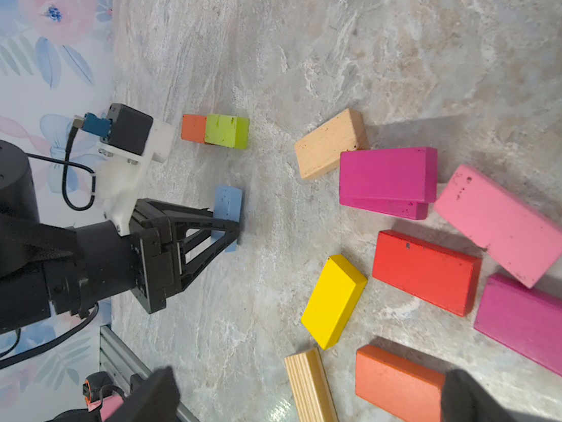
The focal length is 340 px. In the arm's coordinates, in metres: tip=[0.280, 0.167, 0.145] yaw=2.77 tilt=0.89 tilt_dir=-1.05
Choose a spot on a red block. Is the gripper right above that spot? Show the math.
Red block: pixel (429, 271)
Going straight down, the gripper lands at: (475, 305)
Error right in the picture ~ -0.026 m
Error up in the picture ~ 0.014 m
Picture right, in the arm's axes = (cos(yaw), sin(yaw)) = (cos(2.77), sin(2.77)) = (-0.932, 0.363)
Picture up, in the arm's axes = (-sin(yaw), cos(yaw)) = (-0.363, -0.932)
Move = error right * picture right + error up * picture up = -0.026 * (-0.932, 0.363) + 0.014 * (-0.363, -0.932) = (0.019, -0.022) m
Goal = tip + move = (0.280, 0.167) + (0.019, -0.022) = (0.299, 0.145) m
Length of the move = sqrt(0.019**2 + (-0.022)**2) = 0.029 m
Lined up (within 0.02 m)? 0.029 >= 0.02, so no
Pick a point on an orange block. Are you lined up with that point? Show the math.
Orange block: pixel (399, 385)
Going straight down, the gripper lands at: (475, 305)
Error right in the picture ~ -0.047 m
Error up in the picture ~ -0.055 m
Picture right, in the arm's axes = (cos(yaw), sin(yaw)) = (cos(2.77), sin(2.77)) = (-0.932, 0.363)
Picture up, in the arm's axes = (-sin(yaw), cos(yaw)) = (-0.363, -0.932)
Move = error right * picture right + error up * picture up = -0.047 * (-0.932, 0.363) + (-0.055) * (-0.363, -0.932) = (0.064, 0.034) m
Goal = tip + move = (0.280, 0.167) + (0.064, 0.034) = (0.344, 0.201) m
Length of the move = sqrt(0.064**2 + 0.034**2) = 0.072 m
Lined up (within 0.02 m)? 0.072 >= 0.02, so no
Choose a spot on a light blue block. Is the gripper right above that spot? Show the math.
Light blue block: pixel (226, 195)
Going straight down, the gripper lands at: (475, 305)
Error right in the picture ~ -0.246 m
Error up in the picture ~ 0.062 m
Picture right, in the arm's axes = (cos(yaw), sin(yaw)) = (cos(2.77), sin(2.77)) = (-0.932, 0.363)
Picture up, in the arm's axes = (-sin(yaw), cos(yaw)) = (-0.363, -0.932)
Move = error right * picture right + error up * picture up = -0.246 * (-0.932, 0.363) + 0.062 * (-0.363, -0.932) = (0.207, -0.147) m
Goal = tip + move = (0.280, 0.167) + (0.207, -0.147) = (0.487, 0.020) m
Length of the move = sqrt(0.207**2 + (-0.147)**2) = 0.254 m
Lined up (within 0.02 m)? 0.254 >= 0.02, so no
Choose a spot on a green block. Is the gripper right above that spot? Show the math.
Green block: pixel (226, 129)
Going straight down, the gripper lands at: (475, 305)
Error right in the picture ~ -0.238 m
Error up in the picture ~ 0.124 m
Picture right, in the arm's axes = (cos(yaw), sin(yaw)) = (cos(2.77), sin(2.77)) = (-0.932, 0.363)
Picture up, in the arm's axes = (-sin(yaw), cos(yaw)) = (-0.363, -0.932)
Move = error right * picture right + error up * picture up = -0.238 * (-0.932, 0.363) + 0.124 * (-0.363, -0.932) = (0.177, -0.202) m
Goal = tip + move = (0.280, 0.167) + (0.177, -0.202) = (0.457, -0.035) m
Length of the move = sqrt(0.177**2 + (-0.202)**2) = 0.269 m
Lined up (within 0.02 m)? 0.269 >= 0.02, so no
